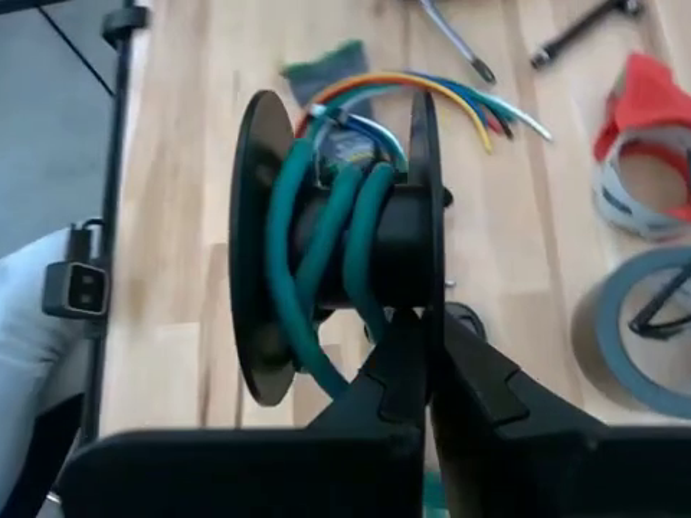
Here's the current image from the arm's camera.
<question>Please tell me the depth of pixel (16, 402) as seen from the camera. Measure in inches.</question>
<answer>20.4 in</answer>
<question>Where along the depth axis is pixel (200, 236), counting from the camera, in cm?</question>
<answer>45.7 cm</answer>
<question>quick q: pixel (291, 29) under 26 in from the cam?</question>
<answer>yes</answer>
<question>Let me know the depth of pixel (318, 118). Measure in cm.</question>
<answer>42.2 cm</answer>
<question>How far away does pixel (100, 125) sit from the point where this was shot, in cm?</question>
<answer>155.5 cm</answer>
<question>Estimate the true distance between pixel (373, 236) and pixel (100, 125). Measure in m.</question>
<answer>1.711 m</answer>
